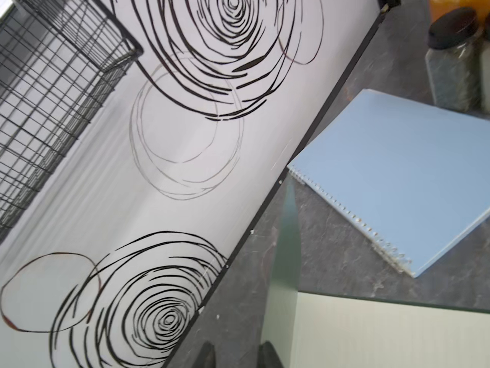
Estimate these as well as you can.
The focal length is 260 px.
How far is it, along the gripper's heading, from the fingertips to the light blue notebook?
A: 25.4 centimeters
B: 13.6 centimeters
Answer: A
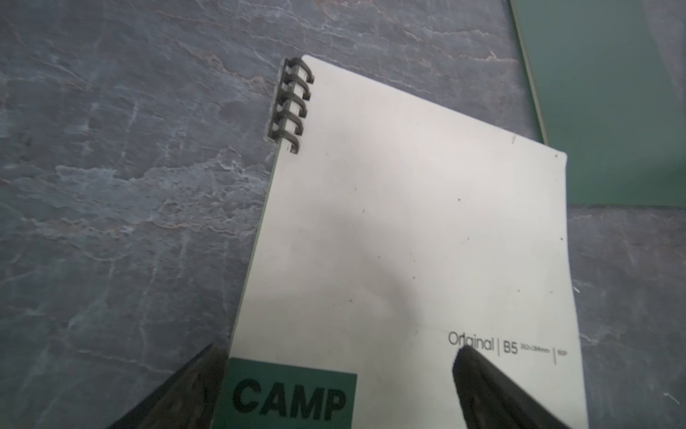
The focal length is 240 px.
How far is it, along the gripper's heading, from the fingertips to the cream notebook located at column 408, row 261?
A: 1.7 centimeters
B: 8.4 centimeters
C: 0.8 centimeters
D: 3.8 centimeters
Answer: D
